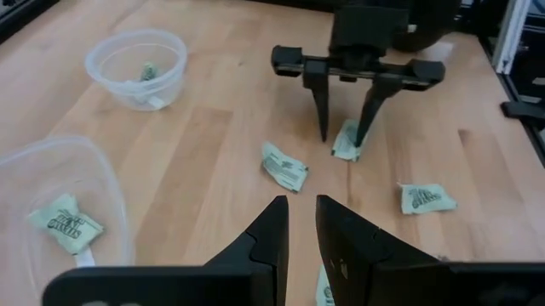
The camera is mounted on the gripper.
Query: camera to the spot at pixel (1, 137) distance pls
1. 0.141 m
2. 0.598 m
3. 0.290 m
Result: 3
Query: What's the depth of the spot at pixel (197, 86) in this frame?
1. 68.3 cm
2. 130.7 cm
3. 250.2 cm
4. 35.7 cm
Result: 4
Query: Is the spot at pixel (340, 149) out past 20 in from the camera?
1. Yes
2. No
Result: 2
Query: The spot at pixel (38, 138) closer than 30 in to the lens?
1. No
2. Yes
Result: 2
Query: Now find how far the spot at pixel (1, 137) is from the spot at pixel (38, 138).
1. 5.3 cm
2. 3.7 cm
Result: 2
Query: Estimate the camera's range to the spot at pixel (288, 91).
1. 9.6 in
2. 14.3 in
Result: 2
